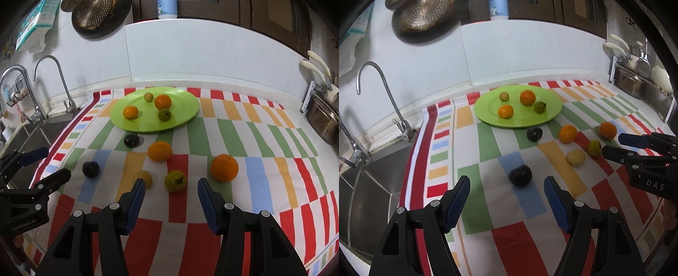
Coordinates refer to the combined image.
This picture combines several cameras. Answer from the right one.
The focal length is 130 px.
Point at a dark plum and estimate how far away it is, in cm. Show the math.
Location: (520, 175)
Opposite edges: (510, 182), (531, 171)
Size in pixels = √((531 − 510)² + (182 − 171)²) = 24 px
True size ≈ 3.1 cm
Depth = focal length × true size ÷ size in pixels = 130 × 3.1 ÷ 24 = 16.8 cm
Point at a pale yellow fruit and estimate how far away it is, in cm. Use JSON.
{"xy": [576, 157], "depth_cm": 17.3}
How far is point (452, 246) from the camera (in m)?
0.115
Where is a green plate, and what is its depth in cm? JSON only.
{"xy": [551, 99], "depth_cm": 31.5}
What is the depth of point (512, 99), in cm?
35.0
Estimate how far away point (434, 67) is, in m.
0.291
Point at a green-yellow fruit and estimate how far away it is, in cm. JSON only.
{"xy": [594, 147], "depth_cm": 17.8}
